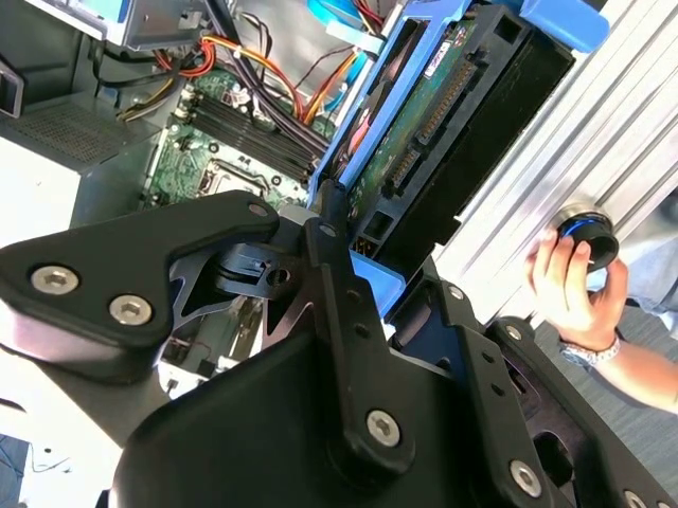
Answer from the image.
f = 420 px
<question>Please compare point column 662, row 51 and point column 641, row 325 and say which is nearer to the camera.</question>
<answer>Point column 662, row 51</answer>
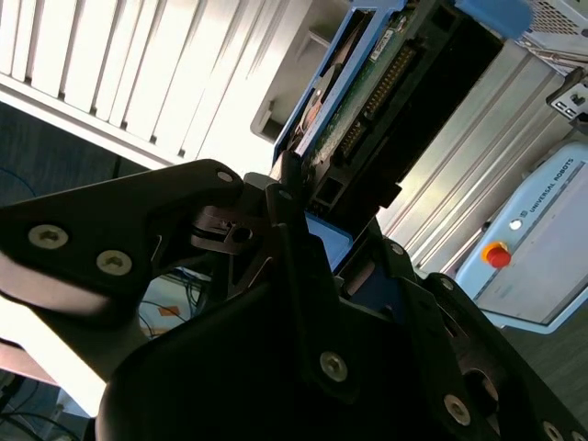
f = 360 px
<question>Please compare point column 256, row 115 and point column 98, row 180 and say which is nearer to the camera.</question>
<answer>Point column 256, row 115</answer>
